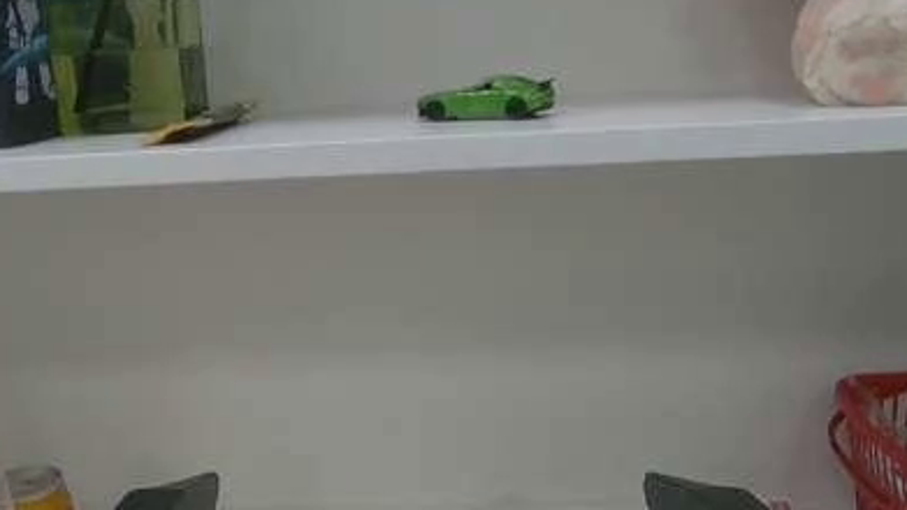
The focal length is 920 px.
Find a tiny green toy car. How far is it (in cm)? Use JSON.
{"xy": [509, 96], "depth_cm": 52.5}
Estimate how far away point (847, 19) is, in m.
0.478
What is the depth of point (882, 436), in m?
0.618
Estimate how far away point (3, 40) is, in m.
0.537
